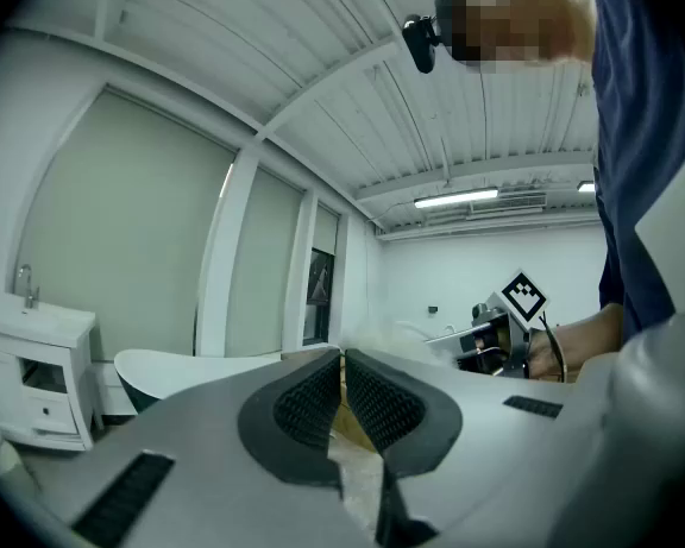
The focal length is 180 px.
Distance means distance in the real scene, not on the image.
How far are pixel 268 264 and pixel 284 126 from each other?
1518mm

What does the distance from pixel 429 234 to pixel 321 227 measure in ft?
7.406

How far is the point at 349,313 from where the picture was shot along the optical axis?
111.71 inches

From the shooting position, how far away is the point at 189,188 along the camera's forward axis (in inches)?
45.25

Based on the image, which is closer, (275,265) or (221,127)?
(221,127)

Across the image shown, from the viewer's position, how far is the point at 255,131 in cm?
142.2

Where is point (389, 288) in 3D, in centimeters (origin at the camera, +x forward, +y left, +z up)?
(375.2, -99.7, -30.8)

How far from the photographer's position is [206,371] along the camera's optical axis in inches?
42.40

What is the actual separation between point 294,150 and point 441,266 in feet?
10.478

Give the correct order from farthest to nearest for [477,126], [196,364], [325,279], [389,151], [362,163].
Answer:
1. [325,279]
2. [362,163]
3. [389,151]
4. [477,126]
5. [196,364]

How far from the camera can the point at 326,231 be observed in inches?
107.70

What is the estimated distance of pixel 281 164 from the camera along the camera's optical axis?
1.735 m

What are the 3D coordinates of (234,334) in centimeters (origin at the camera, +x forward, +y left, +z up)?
(152.5, 102.2, -59.0)

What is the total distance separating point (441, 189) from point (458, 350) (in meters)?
2.997

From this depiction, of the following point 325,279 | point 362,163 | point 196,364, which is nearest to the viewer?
point 196,364

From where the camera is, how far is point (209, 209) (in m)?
1.326

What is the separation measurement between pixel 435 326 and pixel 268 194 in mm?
3504

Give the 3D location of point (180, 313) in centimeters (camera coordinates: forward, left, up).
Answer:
(114.8, 131.3, -33.5)

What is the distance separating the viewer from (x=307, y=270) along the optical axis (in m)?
2.120

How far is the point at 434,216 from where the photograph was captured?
3.184m

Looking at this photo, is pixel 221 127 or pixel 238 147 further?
pixel 238 147

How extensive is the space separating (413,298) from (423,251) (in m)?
1.000

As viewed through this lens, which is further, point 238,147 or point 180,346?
point 238,147
